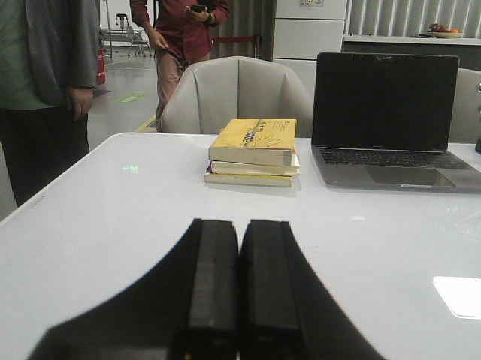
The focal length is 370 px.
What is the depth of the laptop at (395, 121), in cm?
79.7
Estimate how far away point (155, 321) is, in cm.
6.6
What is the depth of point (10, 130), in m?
1.306
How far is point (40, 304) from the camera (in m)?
0.369
